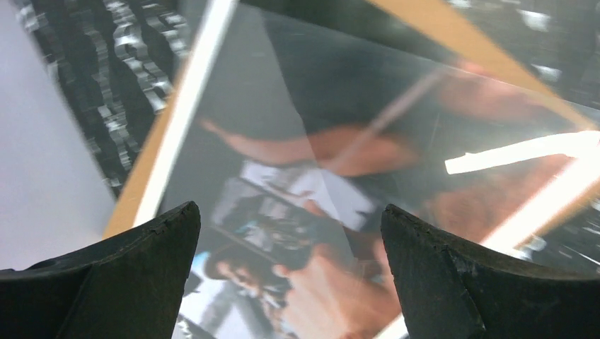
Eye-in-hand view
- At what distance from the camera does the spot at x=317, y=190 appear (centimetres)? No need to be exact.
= 27
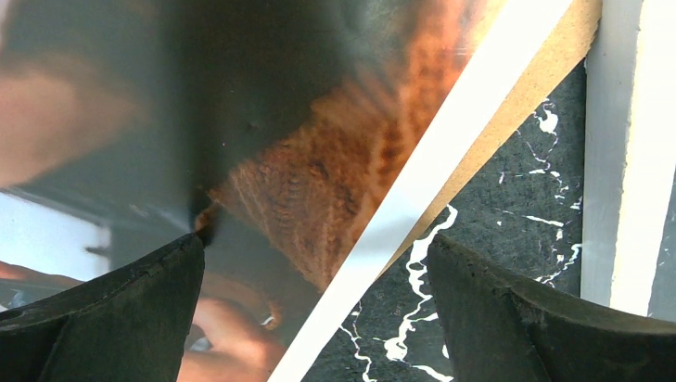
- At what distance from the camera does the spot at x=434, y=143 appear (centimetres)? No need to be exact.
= 13
